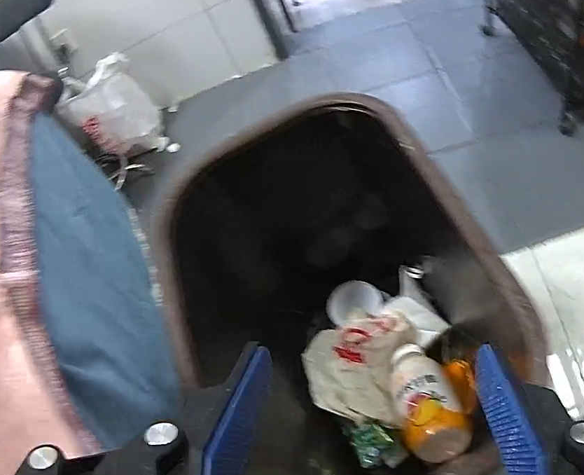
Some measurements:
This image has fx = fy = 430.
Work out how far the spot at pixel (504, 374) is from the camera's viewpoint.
Relative to the camera, the spot at pixel (504, 374) sits at a depth of 87mm.
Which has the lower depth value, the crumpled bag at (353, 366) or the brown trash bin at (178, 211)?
Comparing the crumpled bag at (353, 366) with the brown trash bin at (178, 211), the nearer to the camera is the brown trash bin.
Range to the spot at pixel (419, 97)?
From where the picture was taken, the spot at pixel (419, 97) is about 1040mm away.
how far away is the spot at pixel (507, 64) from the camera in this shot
From the lens, the spot at pixel (507, 64) is about 997mm away.
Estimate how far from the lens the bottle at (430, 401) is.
The distance from the camera to the bottle at (430, 401) is 360mm.
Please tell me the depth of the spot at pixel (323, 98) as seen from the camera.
From the look of it, the spot at pixel (323, 98) is 341mm from the camera.
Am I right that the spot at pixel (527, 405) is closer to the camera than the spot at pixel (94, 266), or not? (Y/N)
Y.
